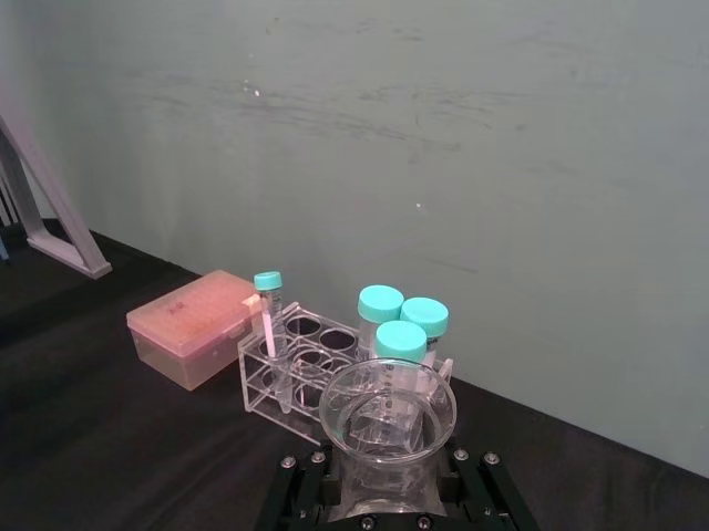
The picture puts the point at [276, 251] at a depth of 91.0 centimeters.
For the point at [404, 496] versus the point at [167, 249], closer to the camera is the point at [404, 496].
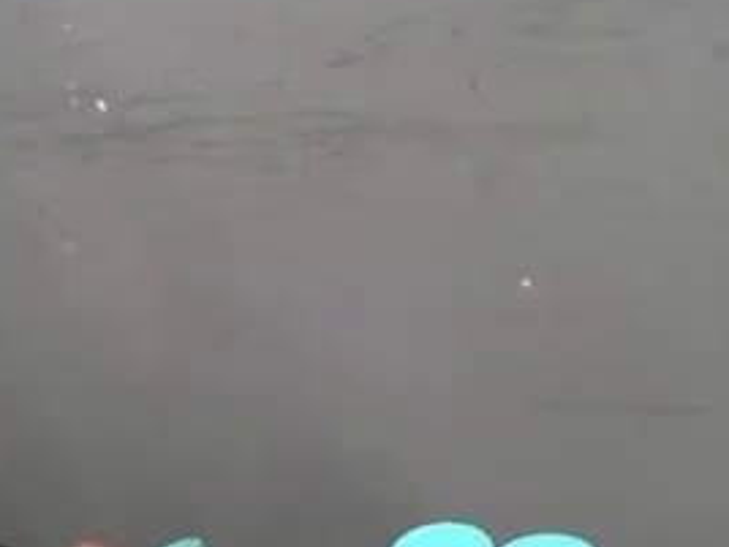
The picture puts the point at [526, 61] at a depth of 65.0 centimeters.
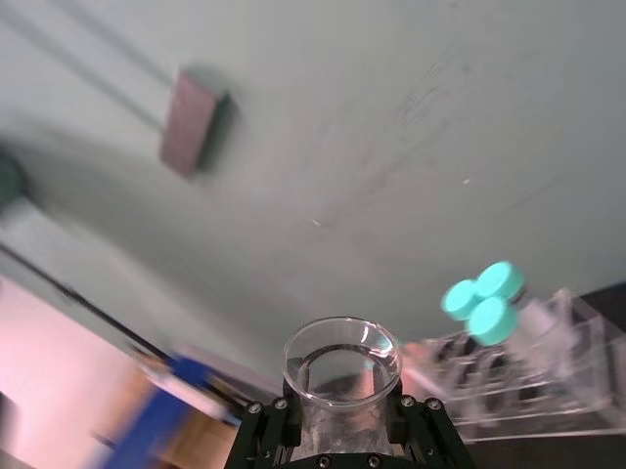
The picture puts the point at [558, 132] at a depth of 55.0 centimeters.
